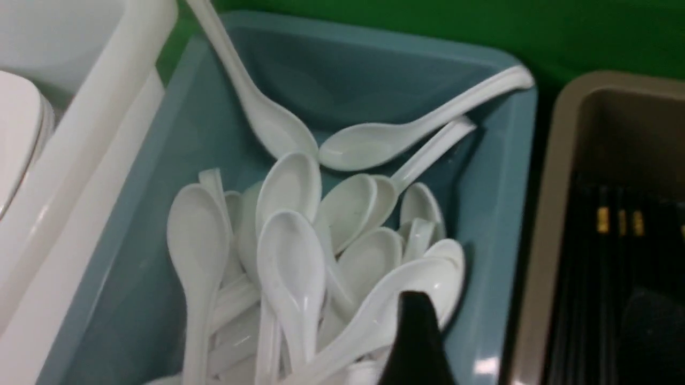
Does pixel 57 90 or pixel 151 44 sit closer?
pixel 151 44

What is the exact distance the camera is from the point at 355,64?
1.083 feet

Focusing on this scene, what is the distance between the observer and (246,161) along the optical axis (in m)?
0.395

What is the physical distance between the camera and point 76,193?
24.1cm

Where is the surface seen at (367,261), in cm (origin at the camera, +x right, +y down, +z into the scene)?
(1.0, 3.9, 31.5)

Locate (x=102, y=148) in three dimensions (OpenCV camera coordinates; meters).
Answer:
(-0.128, -0.027, 0.249)

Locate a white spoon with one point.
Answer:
(392,305)

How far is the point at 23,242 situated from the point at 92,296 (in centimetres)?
5.5

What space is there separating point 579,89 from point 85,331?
0.313 meters

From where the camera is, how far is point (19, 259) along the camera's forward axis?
0.727 feet

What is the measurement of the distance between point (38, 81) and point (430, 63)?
30.4 cm

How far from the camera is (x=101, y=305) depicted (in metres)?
0.270

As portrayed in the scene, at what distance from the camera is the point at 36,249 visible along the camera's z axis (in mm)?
229

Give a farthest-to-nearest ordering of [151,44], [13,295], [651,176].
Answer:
1. [651,176]
2. [151,44]
3. [13,295]

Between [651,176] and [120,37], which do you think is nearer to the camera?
[120,37]

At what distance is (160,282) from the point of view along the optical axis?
31.8 cm

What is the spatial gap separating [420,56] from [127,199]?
0.199m

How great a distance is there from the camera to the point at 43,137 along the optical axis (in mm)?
361
